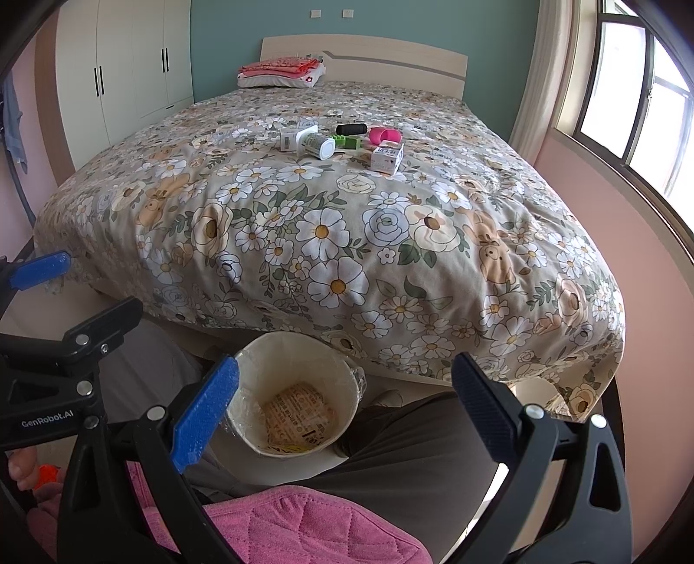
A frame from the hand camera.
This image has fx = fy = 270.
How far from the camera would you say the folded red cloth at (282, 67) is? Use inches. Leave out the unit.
57.1
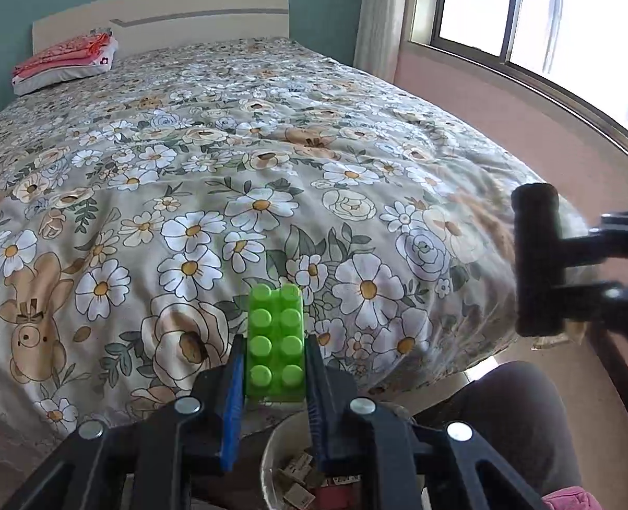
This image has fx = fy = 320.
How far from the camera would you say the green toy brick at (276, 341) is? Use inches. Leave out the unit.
4.4
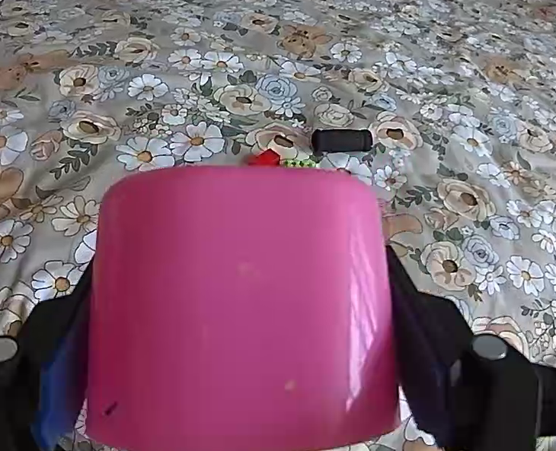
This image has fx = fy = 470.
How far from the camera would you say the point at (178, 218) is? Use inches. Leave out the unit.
3.3
